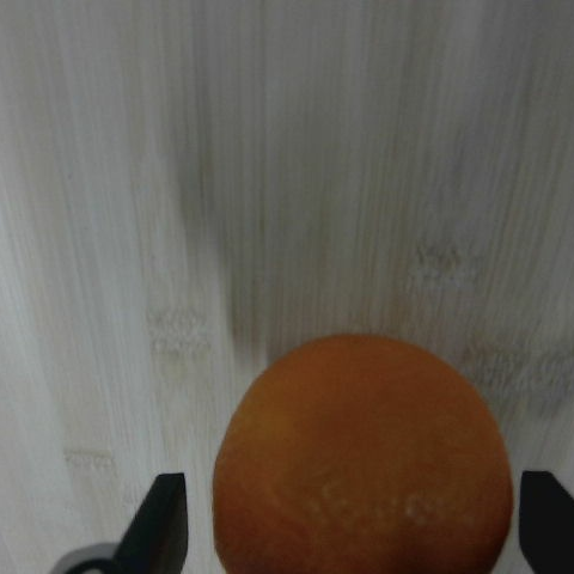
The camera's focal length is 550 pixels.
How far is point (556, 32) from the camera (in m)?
0.117
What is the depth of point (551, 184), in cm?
13.4
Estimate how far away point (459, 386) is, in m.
0.137
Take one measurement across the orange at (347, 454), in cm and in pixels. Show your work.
Physical size ~ 6.7 cm
Opposite edges: (218, 454), (506, 454)
Apparent size = 506 - 218 = 288 px
